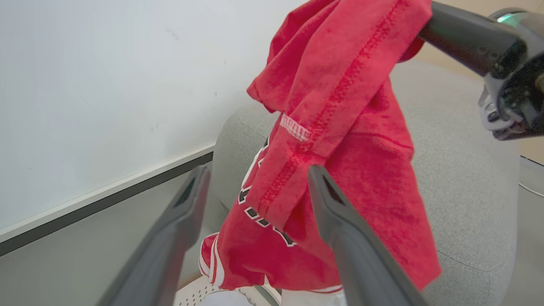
the spot at pixel (33, 155)-the spot at pixel (413, 240) closer to camera	The spot at pixel (413, 240)
the spot at pixel (386, 11) depth (from camera)	0.137 metres
the spot at pixel (47, 188) observed depth	0.513 metres
camera range to the spot at pixel (431, 18)	0.150 metres
the spot at pixel (161, 17) range from camera	0.530 metres
